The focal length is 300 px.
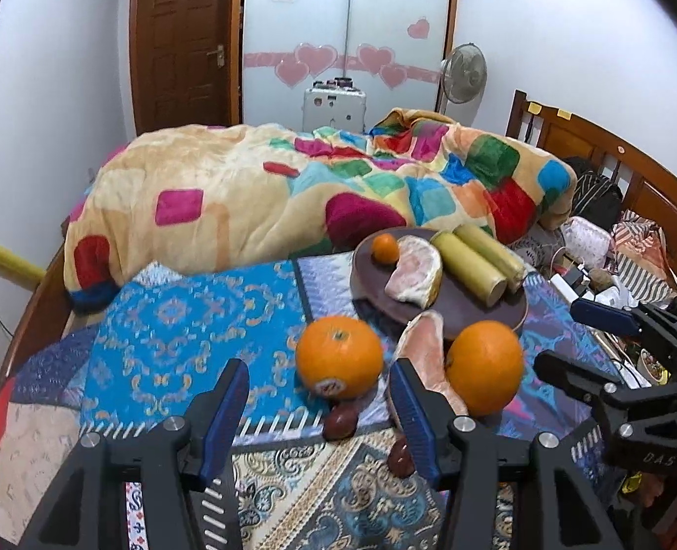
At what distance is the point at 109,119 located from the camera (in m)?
1.568

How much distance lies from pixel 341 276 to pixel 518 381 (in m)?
0.206

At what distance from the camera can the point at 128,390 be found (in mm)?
184

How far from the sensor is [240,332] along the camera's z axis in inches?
9.83

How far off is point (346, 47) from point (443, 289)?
2.016 meters

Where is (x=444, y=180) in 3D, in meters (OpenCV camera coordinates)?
(0.263, -0.233, 0.689)

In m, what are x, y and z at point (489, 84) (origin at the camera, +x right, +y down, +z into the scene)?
(0.998, -1.249, 1.503)

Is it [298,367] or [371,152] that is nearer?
[298,367]

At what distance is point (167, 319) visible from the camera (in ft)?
0.822

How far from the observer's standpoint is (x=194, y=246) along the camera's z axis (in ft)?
1.500

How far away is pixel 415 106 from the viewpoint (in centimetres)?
197.3

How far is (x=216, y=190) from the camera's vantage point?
1.686 ft

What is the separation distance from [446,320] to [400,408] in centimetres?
18.8

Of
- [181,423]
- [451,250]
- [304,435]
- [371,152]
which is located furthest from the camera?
[371,152]

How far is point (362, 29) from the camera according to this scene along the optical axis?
1.537 meters

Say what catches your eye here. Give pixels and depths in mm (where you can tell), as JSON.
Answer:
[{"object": "dark round plate", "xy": [466, 310], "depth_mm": 284}, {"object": "pomelo wedge", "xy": [414, 276], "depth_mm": 292}, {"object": "colourful blanket", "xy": [319, 192], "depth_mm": 497}, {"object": "wooden headboard", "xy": [614, 178]}]

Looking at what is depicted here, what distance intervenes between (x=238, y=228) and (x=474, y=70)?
1.803 meters
